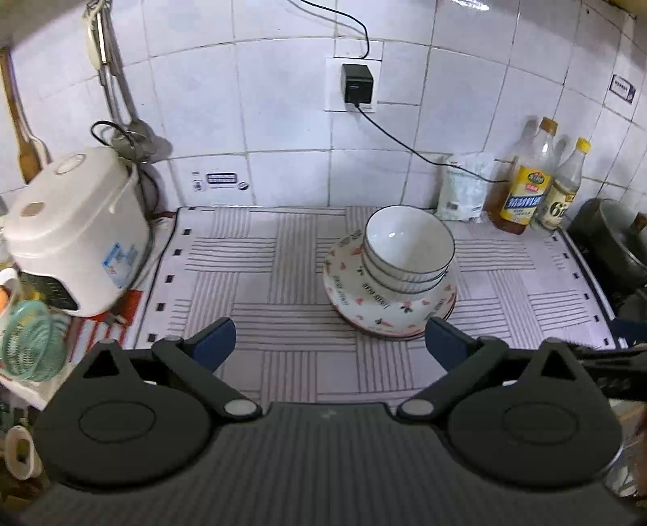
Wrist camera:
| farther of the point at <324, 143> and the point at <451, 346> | point at <324, 143> |
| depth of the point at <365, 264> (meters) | 0.391 |
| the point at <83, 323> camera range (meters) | 0.389 |
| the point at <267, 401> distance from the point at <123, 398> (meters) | 0.331 |
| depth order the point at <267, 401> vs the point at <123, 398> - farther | point at <267, 401> |
